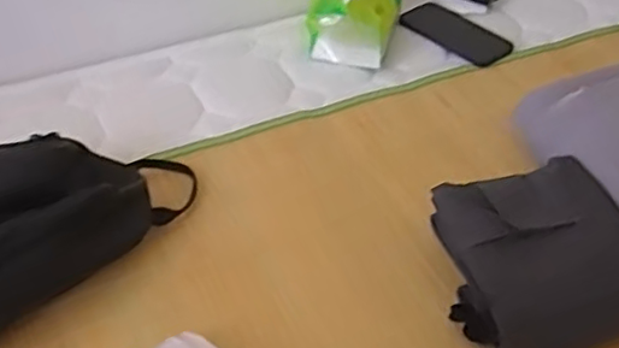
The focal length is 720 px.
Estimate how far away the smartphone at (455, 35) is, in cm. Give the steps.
Opposite edges: (408, 10), (502, 60)
Physical size across the view ≈ 15.1 cm
Size in the image = √((502 - 408)² + (60 - 10)²) = 106 px
Depth = focal length · physical size / size in the image = 720 · 15.1 / 106 = 102.6 cm
